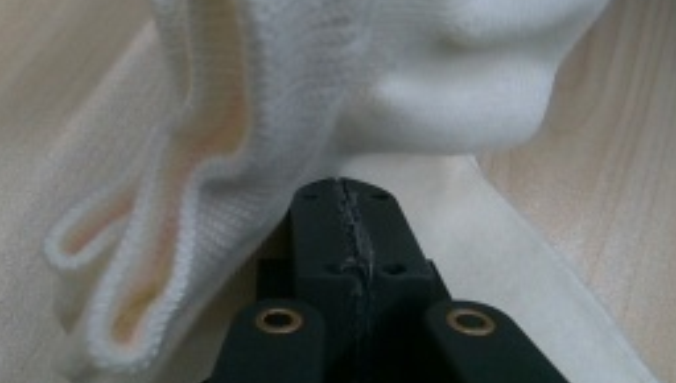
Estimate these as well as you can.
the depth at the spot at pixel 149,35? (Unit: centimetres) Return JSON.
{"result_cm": 12.6}
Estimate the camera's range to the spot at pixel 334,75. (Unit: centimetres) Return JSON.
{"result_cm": 6.3}
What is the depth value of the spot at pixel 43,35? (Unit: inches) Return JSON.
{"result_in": 4.7}
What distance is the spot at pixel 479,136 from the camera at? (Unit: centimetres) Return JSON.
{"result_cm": 8.2}
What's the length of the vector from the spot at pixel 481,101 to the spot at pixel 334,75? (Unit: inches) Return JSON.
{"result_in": 1.0}
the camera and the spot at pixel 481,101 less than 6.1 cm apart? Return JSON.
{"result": false}
